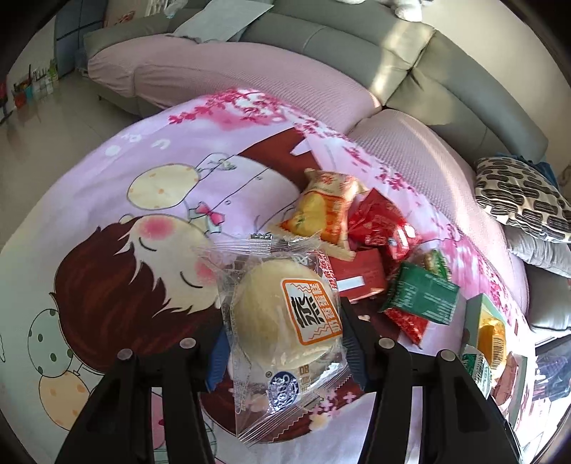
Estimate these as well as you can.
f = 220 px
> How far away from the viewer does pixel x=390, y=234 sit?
19.2 centimeters
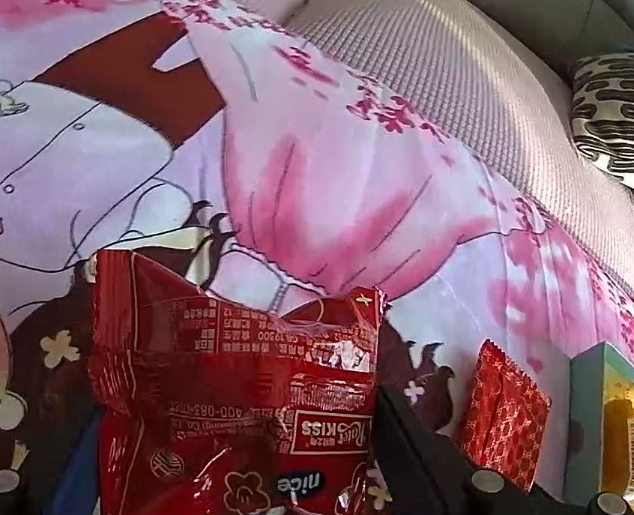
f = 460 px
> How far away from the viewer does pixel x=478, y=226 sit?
29.8 centimeters
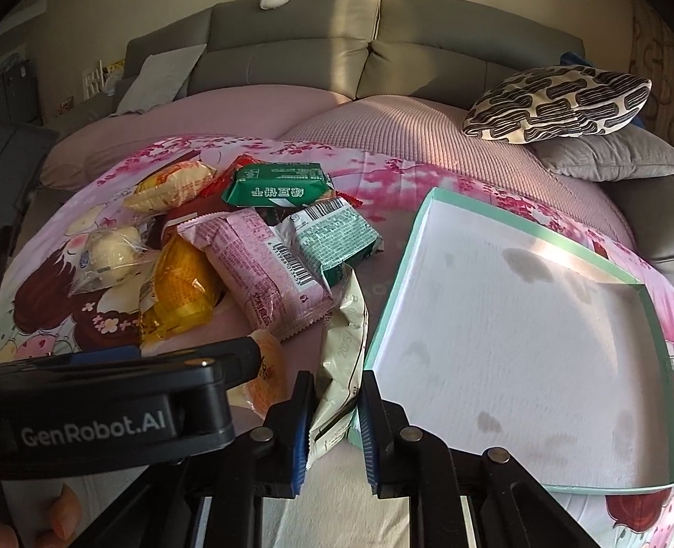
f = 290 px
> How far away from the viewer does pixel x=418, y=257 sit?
23.3 centimeters
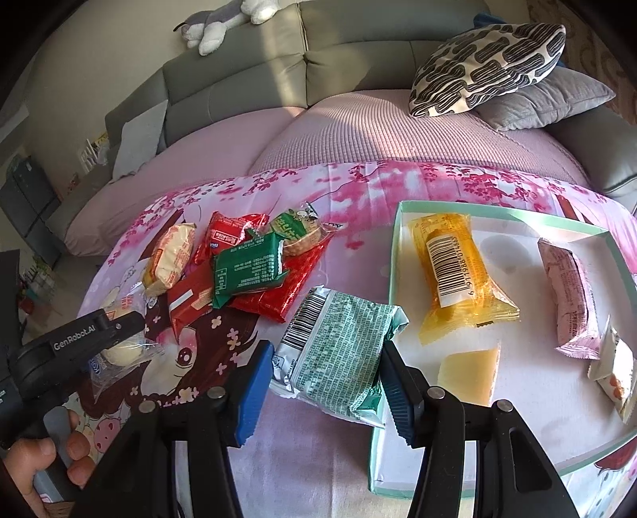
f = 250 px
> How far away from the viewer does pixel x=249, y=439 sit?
15.0 centimeters
